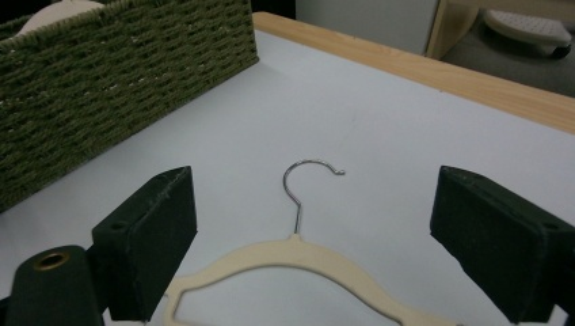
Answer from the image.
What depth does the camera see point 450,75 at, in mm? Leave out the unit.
373
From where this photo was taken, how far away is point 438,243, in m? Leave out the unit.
0.205
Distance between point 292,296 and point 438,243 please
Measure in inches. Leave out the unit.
4.2
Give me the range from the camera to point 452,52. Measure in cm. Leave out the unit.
149.6
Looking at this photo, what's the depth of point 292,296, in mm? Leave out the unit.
190
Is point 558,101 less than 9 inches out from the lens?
No
